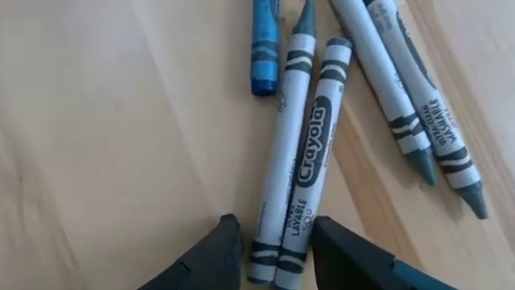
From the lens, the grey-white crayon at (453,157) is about 10.7 cm away.
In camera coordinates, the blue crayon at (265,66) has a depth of 10.7 cm.
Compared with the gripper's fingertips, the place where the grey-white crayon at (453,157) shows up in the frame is higher.
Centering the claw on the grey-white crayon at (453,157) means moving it 5.5 cm to the right and 2.3 cm up.
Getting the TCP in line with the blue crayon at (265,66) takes 0.5 cm to the left and 4.9 cm up.
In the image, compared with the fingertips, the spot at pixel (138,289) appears lower.
